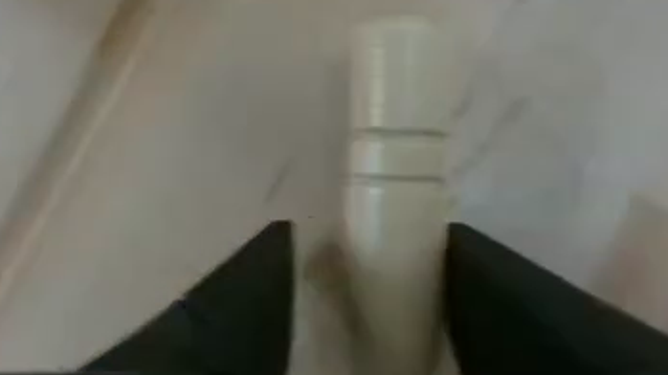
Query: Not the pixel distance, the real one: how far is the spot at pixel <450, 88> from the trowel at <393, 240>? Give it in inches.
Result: 1.4 inches
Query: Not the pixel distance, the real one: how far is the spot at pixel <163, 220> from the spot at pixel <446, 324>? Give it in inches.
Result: 2.1 inches
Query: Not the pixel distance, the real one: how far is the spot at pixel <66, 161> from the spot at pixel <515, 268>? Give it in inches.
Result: 3.3 inches
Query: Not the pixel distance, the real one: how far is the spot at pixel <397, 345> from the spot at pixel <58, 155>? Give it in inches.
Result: 2.8 inches
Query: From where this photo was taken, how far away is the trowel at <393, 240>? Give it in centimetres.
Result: 9.8 centimetres
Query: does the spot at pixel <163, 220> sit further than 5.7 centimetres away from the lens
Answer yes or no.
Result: Yes
